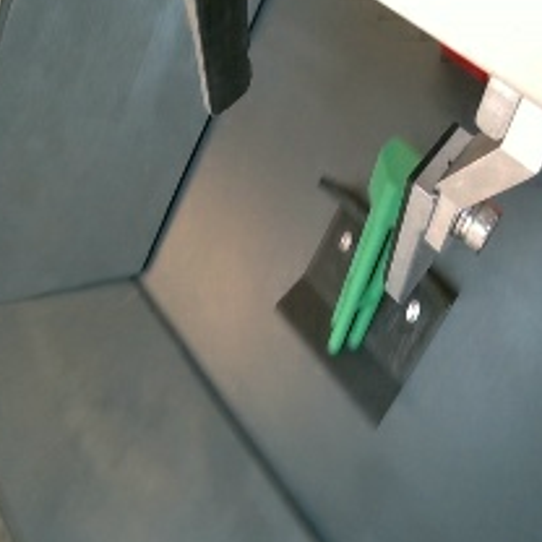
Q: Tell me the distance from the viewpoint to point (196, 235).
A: Approx. 46.9 cm.
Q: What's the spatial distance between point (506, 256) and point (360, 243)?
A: Approx. 12.6 cm.
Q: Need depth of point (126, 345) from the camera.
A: Approx. 47.6 cm.
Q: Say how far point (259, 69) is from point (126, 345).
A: Approx. 27.7 cm.
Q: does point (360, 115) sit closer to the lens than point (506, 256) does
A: No.
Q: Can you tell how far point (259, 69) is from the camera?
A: Approx. 42.3 cm.
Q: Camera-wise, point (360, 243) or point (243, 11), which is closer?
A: Point (243, 11).
